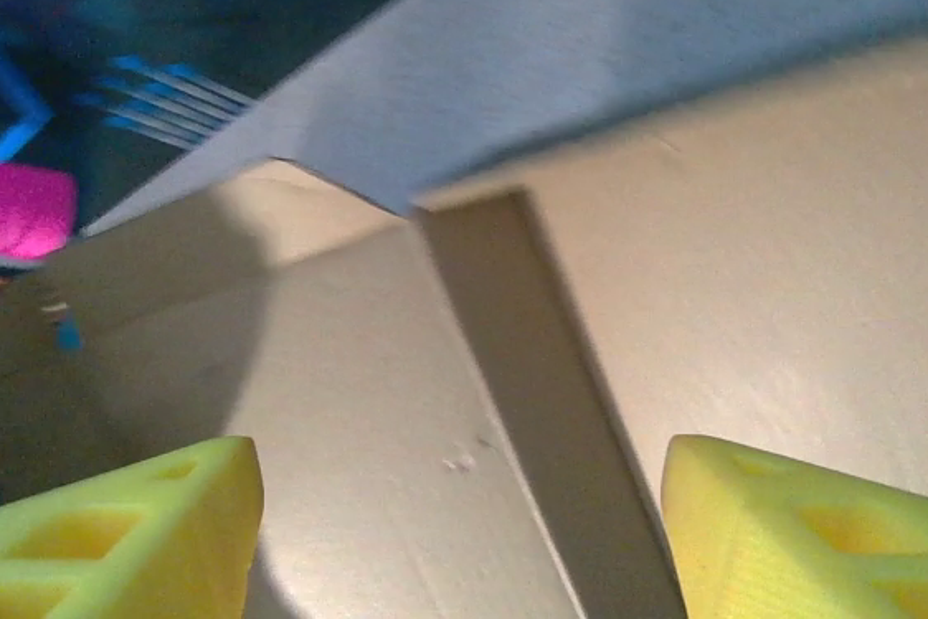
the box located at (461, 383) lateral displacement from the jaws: 0.2 centimetres to the right
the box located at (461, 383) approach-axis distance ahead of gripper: 13.6 centimetres
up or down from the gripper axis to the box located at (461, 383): down
